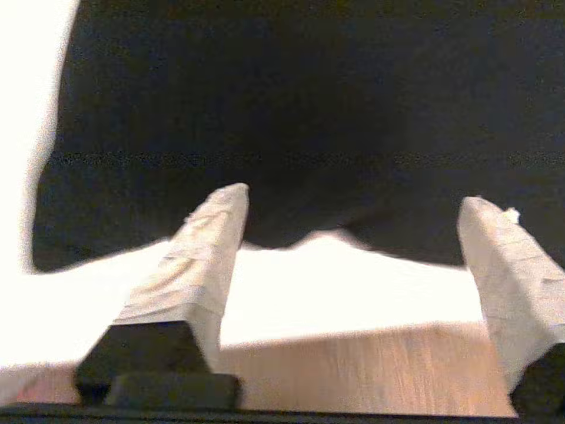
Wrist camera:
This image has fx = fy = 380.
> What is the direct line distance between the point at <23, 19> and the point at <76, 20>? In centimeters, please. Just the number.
3.3
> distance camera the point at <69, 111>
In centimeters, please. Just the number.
30.3
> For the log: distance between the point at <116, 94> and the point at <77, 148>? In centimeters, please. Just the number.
5.0
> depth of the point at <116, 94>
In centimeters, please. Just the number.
30.7
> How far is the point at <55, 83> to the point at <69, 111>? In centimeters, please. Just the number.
2.3
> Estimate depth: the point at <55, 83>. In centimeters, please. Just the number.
30.3
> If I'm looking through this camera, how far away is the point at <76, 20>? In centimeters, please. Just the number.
30.4
